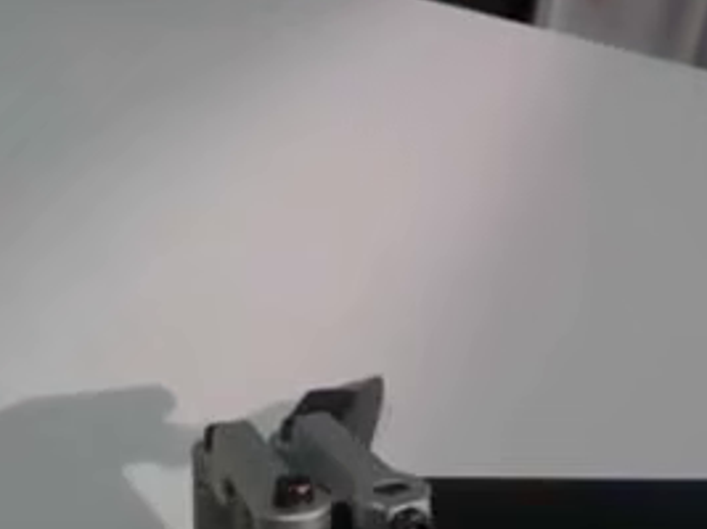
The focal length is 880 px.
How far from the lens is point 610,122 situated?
523 millimetres

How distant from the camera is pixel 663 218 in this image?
0.437 meters

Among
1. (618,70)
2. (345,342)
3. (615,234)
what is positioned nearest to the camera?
(345,342)

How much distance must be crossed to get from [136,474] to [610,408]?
16.4cm

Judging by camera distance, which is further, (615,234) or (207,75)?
(207,75)

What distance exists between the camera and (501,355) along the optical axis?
0.342 meters

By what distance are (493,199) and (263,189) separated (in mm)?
112

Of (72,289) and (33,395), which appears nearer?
(33,395)

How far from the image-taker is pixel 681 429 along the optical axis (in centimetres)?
31.5

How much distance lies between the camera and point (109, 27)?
0.556m

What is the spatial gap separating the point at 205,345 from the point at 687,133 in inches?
13.30

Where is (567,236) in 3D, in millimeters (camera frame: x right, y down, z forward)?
(104, -13, 415)

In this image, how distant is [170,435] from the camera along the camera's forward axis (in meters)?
0.300

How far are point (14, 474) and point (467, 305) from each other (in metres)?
0.173

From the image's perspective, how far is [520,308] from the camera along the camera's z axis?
0.368 m

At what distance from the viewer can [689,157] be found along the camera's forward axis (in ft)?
1.631

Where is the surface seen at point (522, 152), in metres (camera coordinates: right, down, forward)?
(0.095, -0.063, 0.479)

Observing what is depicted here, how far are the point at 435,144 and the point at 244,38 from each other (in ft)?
0.528

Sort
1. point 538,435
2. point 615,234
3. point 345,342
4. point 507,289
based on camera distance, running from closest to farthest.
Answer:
point 538,435, point 345,342, point 507,289, point 615,234

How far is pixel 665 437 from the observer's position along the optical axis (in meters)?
0.311

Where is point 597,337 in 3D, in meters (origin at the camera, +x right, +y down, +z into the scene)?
(0.101, 0.030, 0.355)

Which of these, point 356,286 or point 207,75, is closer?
point 356,286

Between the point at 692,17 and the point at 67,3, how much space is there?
3.883 feet
